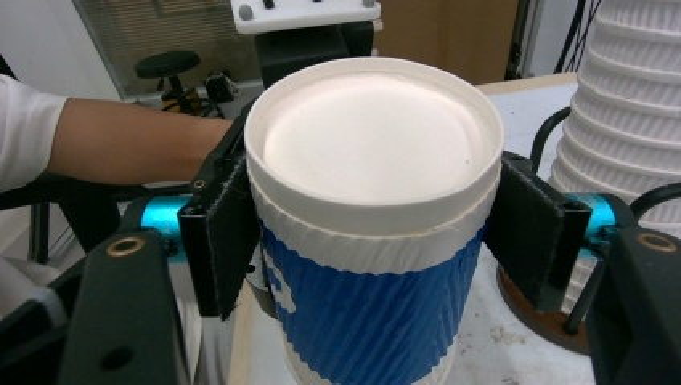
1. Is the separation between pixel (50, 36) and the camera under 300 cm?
Yes.
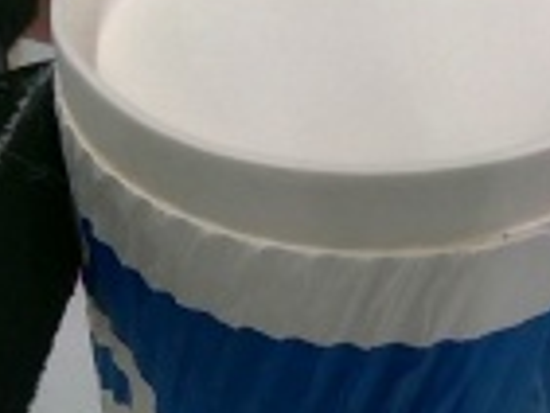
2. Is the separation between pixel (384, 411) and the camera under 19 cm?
Yes.
